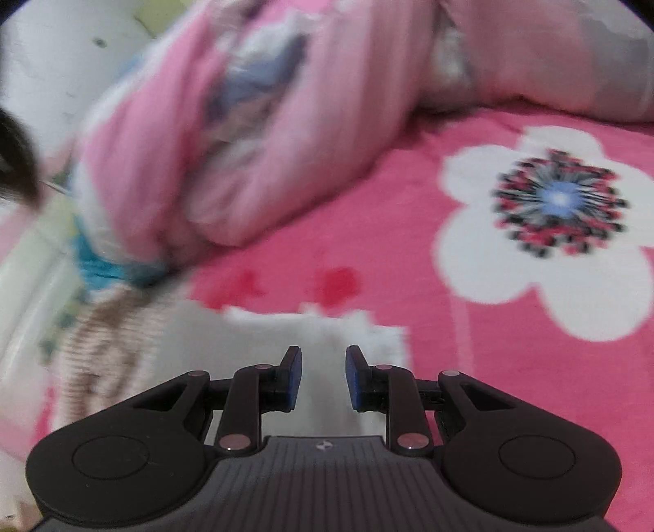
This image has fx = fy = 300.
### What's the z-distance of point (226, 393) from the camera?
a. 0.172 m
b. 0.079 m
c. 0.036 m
b

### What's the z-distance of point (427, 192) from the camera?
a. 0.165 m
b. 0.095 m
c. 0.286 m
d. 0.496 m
c

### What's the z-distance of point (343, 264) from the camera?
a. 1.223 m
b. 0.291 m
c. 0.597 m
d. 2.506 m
b

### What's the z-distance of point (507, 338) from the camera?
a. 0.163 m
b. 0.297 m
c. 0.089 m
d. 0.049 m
a

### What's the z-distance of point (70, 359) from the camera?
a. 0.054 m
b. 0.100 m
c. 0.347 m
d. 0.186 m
c

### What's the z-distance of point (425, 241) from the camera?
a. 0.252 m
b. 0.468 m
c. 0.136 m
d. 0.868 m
a

